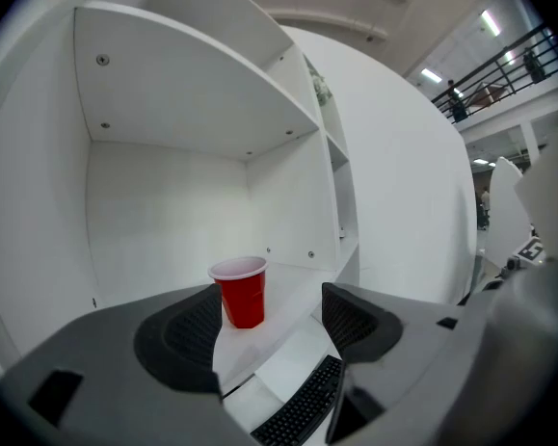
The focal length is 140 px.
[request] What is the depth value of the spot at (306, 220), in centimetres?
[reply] 32.3 cm
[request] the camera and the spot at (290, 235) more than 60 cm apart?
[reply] no
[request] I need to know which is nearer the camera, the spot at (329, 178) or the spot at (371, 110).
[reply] the spot at (329, 178)
